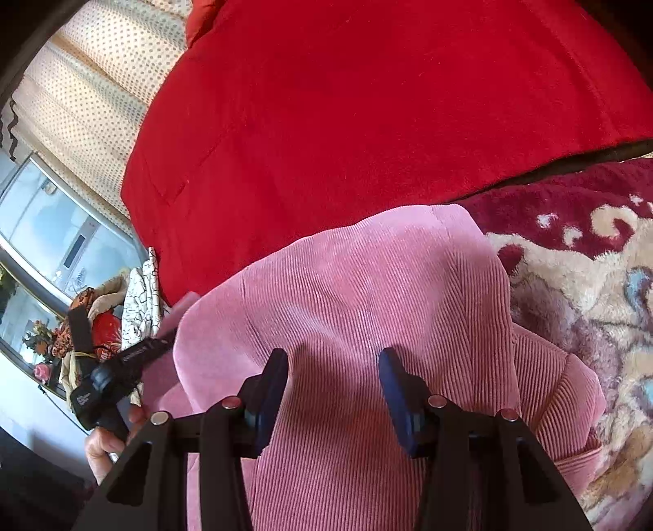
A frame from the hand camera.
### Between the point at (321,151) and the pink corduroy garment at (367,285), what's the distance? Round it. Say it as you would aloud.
eight inches

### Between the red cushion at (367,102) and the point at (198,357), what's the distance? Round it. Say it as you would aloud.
eleven inches

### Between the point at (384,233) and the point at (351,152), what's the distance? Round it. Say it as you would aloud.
six inches

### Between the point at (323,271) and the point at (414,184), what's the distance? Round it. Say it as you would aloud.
six inches

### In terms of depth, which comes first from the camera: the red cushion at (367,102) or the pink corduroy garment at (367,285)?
the pink corduroy garment

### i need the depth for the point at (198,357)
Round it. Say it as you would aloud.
five inches

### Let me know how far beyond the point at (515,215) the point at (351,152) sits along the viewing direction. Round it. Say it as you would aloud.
four inches

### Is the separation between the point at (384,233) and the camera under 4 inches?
no

